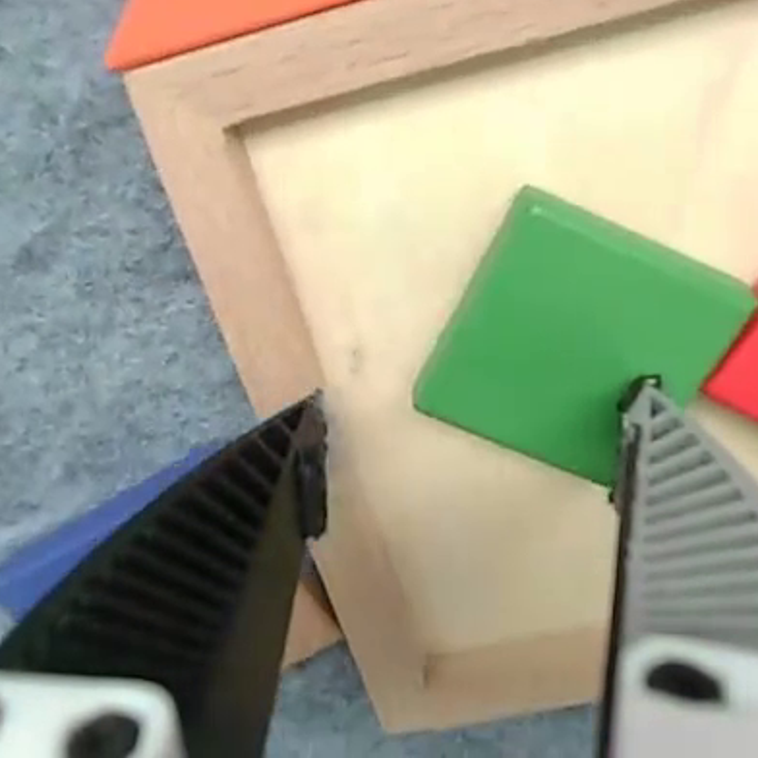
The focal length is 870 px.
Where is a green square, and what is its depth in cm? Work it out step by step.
Pixel: (579, 323)
Endpoints: (464, 292), (692, 399)
Span in the image = sqrt((692 - 464)^2 + (399 - 292)^2) = 252 px
Real span: about 3.5 cm
Depth = focal length * real span / span in the image = 870 * 3.5 / 252 = 12.1 cm
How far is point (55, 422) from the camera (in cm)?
13.8
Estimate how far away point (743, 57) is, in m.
0.110
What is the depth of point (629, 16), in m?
0.104
